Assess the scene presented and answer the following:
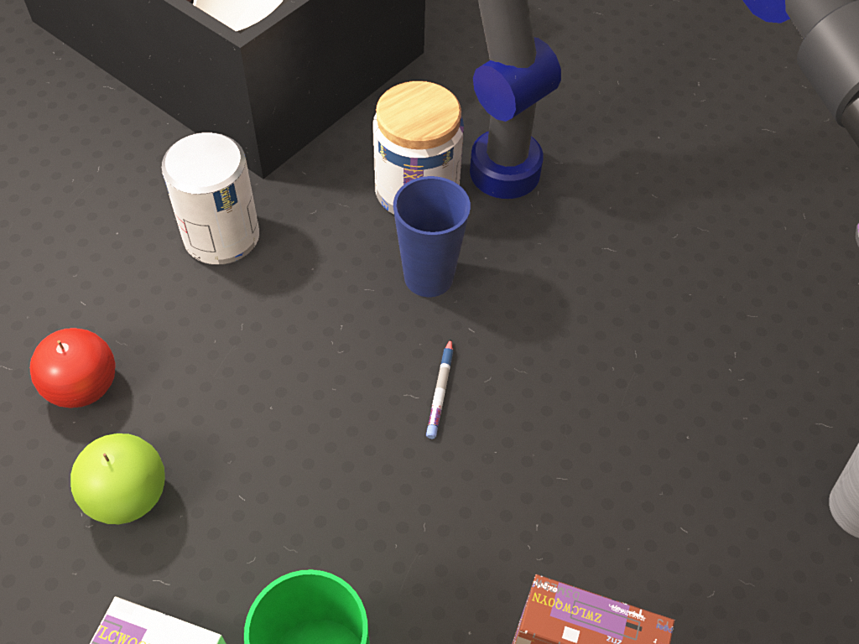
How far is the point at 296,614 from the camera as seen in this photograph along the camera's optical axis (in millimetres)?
703

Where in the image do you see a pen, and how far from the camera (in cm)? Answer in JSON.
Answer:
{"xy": [439, 392], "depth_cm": 83.5}

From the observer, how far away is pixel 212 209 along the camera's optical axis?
0.847m

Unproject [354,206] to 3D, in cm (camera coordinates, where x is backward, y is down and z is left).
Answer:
(-96.4, -11.7, 7.6)

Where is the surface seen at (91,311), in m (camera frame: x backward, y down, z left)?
(-0.884, -0.010, 0.314)

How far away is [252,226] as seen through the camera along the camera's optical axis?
906 millimetres

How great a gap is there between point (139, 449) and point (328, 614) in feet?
0.640

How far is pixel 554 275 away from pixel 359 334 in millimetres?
200

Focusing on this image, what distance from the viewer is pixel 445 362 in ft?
2.795

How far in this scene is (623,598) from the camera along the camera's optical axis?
0.744 metres

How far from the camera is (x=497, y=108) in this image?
0.883 m

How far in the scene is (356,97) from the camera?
1.037 m

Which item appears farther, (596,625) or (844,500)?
(844,500)

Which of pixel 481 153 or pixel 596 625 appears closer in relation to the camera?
pixel 596 625

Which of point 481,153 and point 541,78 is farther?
point 481,153

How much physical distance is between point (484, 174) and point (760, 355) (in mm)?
317

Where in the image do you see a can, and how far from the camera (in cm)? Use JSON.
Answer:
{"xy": [211, 197], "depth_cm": 83.5}

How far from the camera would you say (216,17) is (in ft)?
3.293

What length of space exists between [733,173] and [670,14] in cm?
26.0
